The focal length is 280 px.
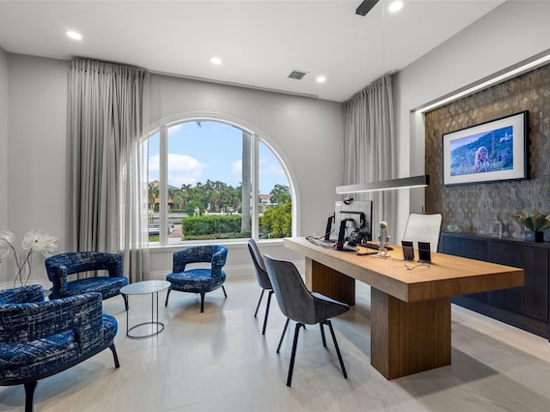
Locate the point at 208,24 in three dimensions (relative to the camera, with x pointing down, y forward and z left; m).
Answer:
(-2.07, 3.23, 0.75)

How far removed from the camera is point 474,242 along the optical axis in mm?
3007

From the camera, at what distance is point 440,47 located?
346cm

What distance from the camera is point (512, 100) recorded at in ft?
9.57

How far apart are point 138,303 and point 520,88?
5.02 metres

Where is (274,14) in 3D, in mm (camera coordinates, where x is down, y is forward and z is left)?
(-2064, 3014, 0)

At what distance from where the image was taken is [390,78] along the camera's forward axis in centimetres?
430

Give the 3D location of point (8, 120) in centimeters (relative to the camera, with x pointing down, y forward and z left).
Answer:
(-115, 391, 356)

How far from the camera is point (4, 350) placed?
5.77 feet

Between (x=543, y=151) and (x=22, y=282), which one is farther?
(x=22, y=282)

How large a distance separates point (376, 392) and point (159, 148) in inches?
172

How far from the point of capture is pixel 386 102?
14.2 feet

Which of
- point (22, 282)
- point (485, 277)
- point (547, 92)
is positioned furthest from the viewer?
point (22, 282)

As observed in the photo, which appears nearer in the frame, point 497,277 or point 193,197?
point 497,277

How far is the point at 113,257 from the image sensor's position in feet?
11.4

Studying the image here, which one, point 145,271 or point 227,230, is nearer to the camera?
point 145,271

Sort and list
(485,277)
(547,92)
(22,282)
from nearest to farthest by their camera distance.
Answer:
(485,277) → (547,92) → (22,282)

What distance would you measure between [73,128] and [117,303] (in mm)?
2475

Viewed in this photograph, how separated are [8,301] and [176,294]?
2.02 m

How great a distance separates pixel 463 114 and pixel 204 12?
3336 millimetres

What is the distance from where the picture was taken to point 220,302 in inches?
139

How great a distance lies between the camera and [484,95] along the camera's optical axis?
3218 millimetres

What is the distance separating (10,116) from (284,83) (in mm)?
3885
